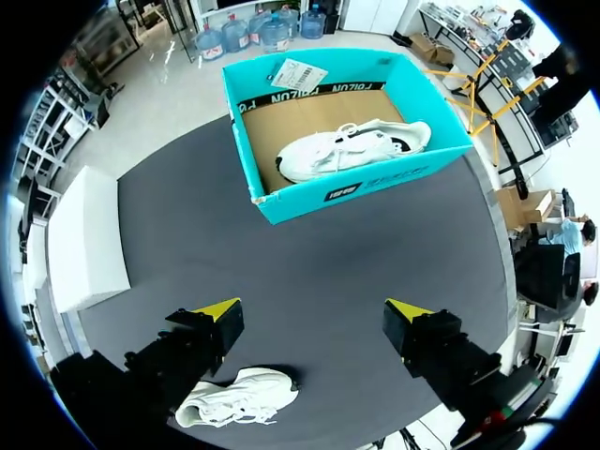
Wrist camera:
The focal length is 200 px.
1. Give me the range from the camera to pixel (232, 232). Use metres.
0.350
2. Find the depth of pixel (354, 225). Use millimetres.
374
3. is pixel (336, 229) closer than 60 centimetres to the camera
yes
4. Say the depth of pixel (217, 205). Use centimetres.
35.4
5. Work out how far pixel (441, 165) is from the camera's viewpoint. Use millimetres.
338
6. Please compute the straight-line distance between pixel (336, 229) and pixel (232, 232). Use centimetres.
19.7
